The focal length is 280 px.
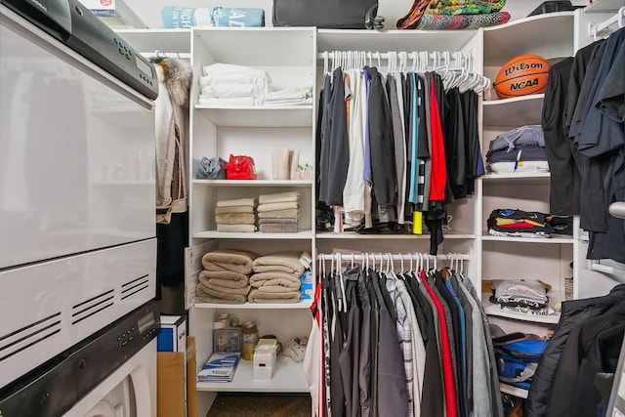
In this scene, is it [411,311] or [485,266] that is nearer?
[411,311]

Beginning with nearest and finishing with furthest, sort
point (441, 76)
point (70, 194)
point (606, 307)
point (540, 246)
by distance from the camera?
point (70, 194)
point (606, 307)
point (441, 76)
point (540, 246)

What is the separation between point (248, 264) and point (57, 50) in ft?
3.74

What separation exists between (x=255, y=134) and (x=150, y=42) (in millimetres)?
737

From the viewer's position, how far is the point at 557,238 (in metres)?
1.36

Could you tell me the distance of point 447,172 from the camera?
1360 mm

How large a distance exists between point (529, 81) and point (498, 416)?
5.15ft

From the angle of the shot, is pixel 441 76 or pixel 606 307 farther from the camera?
pixel 441 76

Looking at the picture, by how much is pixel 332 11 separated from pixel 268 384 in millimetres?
1959

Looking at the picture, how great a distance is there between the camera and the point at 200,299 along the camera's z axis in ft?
4.92

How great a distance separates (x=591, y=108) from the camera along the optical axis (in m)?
1.06

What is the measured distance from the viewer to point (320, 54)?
1524 millimetres

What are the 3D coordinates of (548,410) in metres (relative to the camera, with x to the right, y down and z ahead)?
(0.90, 0.77, 1.07)

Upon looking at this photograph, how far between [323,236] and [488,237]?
0.86 metres

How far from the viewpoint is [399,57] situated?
1476 mm

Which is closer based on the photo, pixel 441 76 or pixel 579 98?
pixel 579 98

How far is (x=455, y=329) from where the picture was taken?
1.25m

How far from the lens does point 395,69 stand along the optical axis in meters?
1.53

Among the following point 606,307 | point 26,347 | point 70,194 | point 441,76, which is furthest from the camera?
point 441,76

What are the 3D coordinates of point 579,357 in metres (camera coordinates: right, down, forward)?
(0.99, 0.55, 1.04)

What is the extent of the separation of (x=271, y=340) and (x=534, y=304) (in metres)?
1.45

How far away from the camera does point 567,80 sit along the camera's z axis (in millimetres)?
1265

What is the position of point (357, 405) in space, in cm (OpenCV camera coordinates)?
(19, 82, 117)
